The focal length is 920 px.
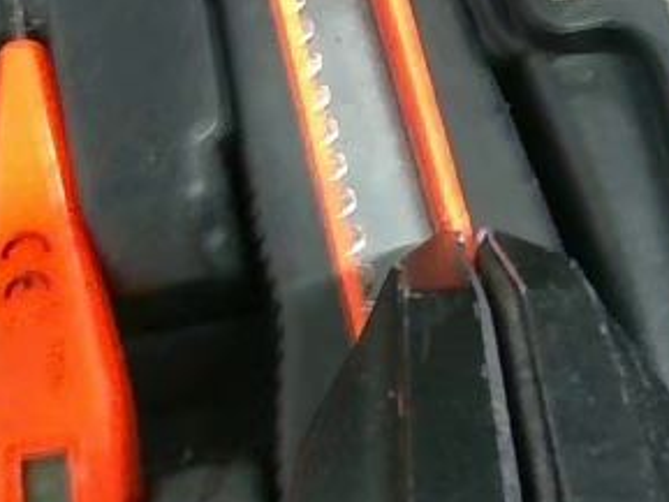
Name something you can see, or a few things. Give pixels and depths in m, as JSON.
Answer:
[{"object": "utility knife", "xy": [332, 54], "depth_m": 0.112}]

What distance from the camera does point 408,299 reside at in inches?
3.43

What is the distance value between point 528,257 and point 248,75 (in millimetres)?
41

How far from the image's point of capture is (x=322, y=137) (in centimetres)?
10.8

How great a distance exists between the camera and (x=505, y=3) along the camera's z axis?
0.357 ft

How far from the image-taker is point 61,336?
0.103 meters

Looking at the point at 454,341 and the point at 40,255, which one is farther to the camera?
the point at 40,255

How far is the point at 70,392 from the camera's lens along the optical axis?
0.101 m

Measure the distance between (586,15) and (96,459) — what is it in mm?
72

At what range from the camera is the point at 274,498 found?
0.321ft

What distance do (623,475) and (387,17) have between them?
68 millimetres

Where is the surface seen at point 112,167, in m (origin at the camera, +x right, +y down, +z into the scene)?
(-0.025, -0.010, 0.106)

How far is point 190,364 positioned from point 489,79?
0.049m

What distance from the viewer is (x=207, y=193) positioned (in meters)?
0.105

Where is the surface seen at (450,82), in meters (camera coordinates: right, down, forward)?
(0.014, -0.020, 0.109)

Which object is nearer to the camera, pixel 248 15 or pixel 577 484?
pixel 577 484

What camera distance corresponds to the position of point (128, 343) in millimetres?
110
